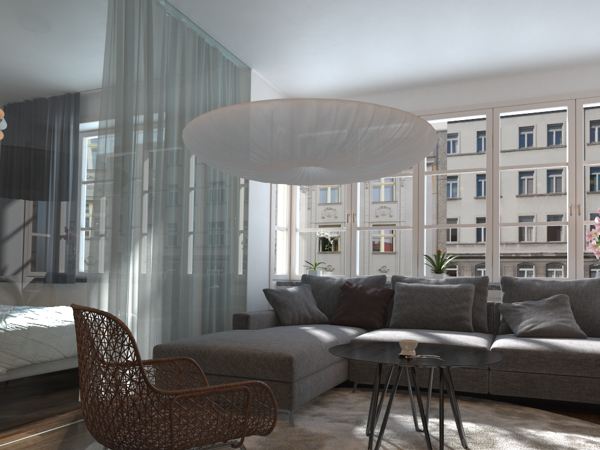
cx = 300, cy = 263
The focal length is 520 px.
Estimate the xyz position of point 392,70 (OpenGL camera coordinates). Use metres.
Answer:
(0.86, 1.80, -4.81)

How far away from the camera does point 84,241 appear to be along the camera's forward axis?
298 centimetres

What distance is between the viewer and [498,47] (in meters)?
4.33

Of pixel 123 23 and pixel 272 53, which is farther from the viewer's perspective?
pixel 272 53

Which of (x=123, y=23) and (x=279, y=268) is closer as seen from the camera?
(x=123, y=23)

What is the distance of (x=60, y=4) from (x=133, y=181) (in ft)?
3.47

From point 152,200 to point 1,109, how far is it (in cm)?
116

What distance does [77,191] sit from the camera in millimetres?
2934

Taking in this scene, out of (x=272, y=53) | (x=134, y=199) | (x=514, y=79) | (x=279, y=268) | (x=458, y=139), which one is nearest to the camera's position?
(x=134, y=199)

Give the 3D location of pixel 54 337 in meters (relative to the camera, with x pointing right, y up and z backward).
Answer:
(-1.32, -0.39, -2.79)

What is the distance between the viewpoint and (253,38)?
424 cm

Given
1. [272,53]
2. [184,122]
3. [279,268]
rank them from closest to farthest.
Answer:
1. [184,122]
2. [272,53]
3. [279,268]

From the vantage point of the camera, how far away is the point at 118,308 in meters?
3.23

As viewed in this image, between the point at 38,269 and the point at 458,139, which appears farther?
the point at 458,139

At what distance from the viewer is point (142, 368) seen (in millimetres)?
1677

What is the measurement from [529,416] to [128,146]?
9.90 feet

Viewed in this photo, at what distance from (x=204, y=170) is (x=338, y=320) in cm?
167

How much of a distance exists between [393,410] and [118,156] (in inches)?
92.3

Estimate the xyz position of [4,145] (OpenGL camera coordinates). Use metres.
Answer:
(-1.43, 0.58, -2.52)

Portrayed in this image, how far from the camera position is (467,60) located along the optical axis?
4571 millimetres

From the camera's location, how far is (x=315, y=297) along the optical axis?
4746mm

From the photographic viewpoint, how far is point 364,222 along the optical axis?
63.6 meters

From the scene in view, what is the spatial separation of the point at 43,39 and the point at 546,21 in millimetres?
3466
